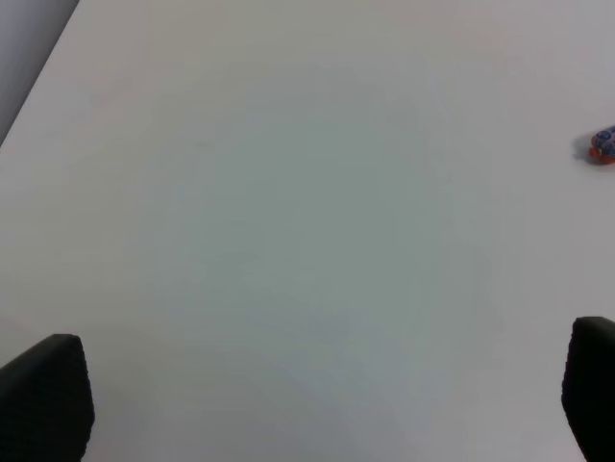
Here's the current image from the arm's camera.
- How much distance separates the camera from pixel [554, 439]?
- 356 mm.
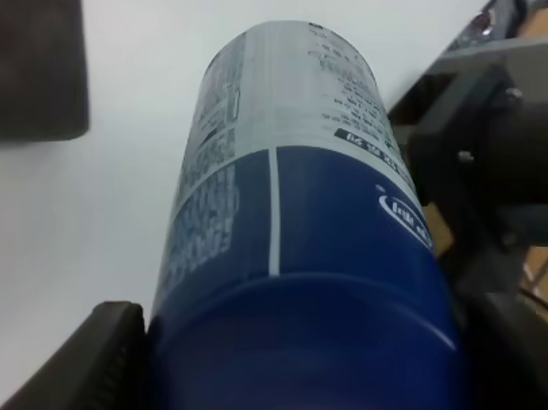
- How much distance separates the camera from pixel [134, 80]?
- 442 mm.
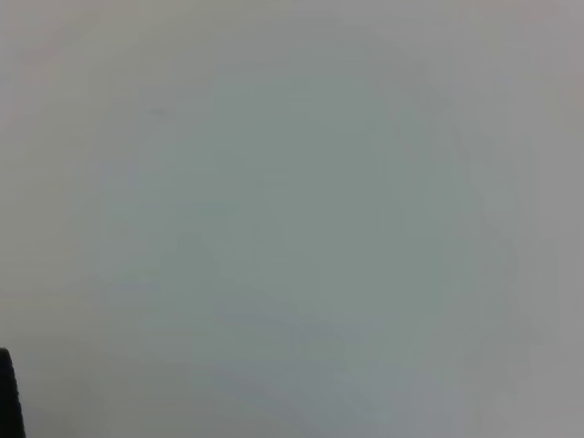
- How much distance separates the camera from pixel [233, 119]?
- 465 mm.
